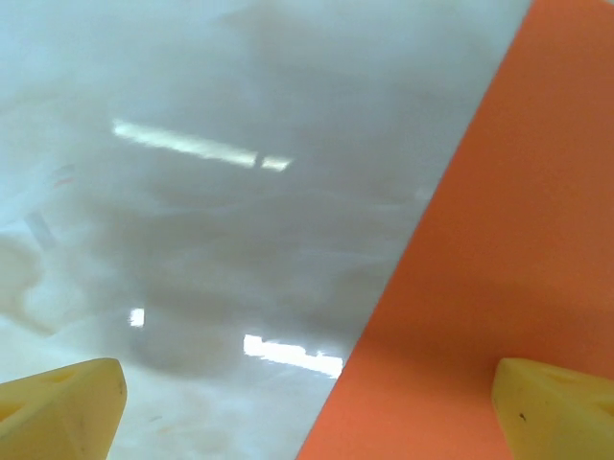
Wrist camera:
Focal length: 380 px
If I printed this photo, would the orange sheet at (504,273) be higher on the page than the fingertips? yes
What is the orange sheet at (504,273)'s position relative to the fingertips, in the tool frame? right: 4.5 cm, then up: 2.6 cm, then forward: 0.6 cm
